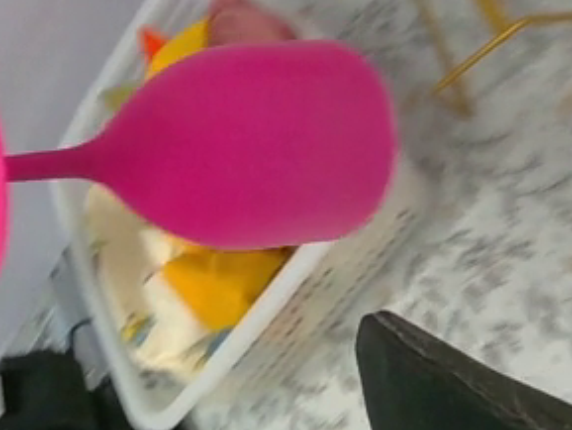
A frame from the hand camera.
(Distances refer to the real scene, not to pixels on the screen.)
Estimate the distance that separates the spot at [317, 125] and the spot at [187, 234]. 62 mm
Next: depth of the spot at [105, 222] minus depth of the spot at [286, 135]. 360 mm
Based on this photo, what's the distance between the spot at [286, 135] and the spot at [222, 383]? 260 mm
